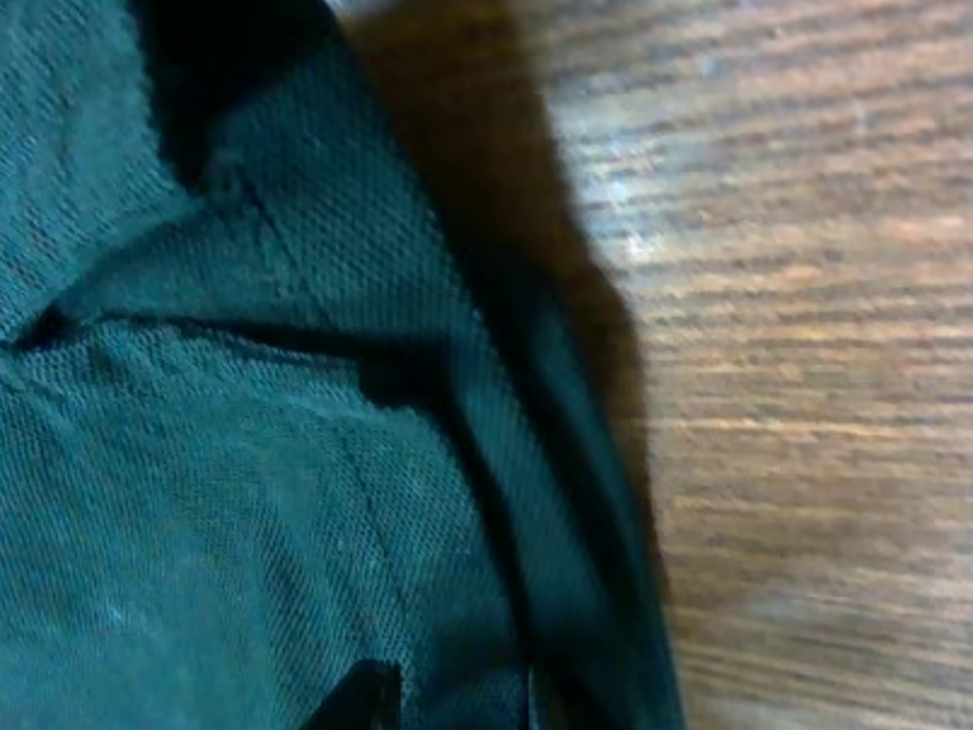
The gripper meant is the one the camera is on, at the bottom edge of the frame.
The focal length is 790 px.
Sideways distance, fingertips to the grey-black fabric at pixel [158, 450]? Tell me briefly.
=> Something like 43 mm left.
How far forward must the end effector still travel before its fingertips come level with the grey-black fabric? Tell me briefly.
=> Something like 25 mm.
how much up/down does the arm need to go, in the gripper's frame, to face the grey-black fabric straight on
Tell me briefly.
=> Target offset 20 mm up.
